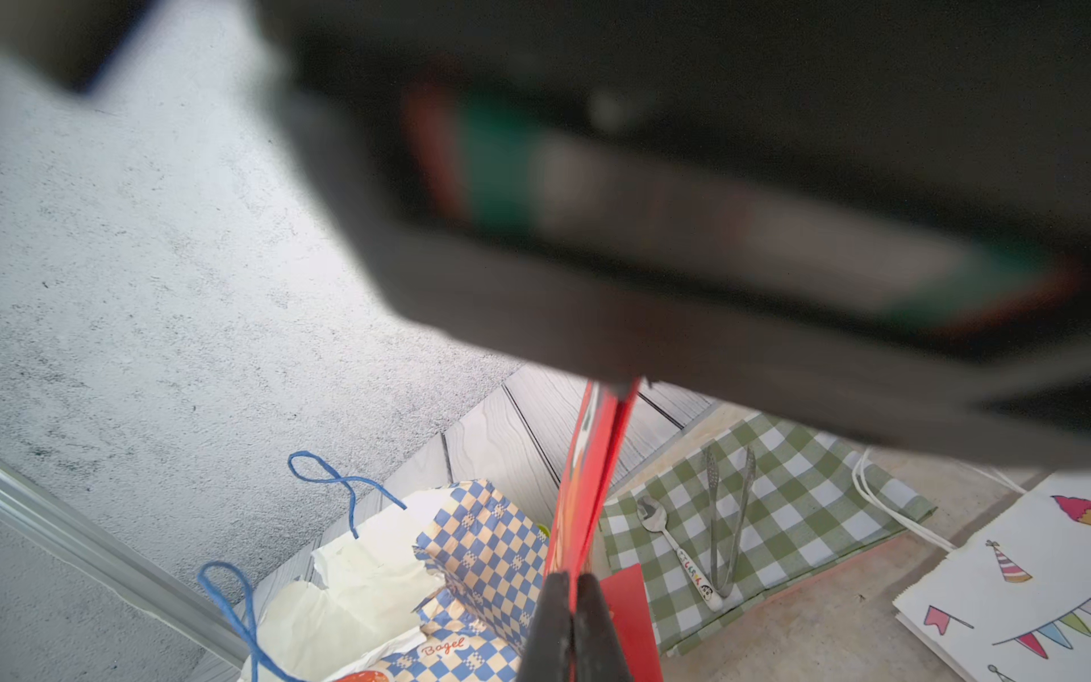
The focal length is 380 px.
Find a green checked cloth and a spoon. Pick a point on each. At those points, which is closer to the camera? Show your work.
Green checked cloth: pixel (812, 522), depth ≈ 37.5 cm
Spoon: pixel (649, 510), depth ≈ 49.1 cm
Compare the depths: 37.5 < 49.1
Closer to the camera: green checked cloth
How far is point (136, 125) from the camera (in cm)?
42.2
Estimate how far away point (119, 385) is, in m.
0.469
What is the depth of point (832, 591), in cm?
33.3
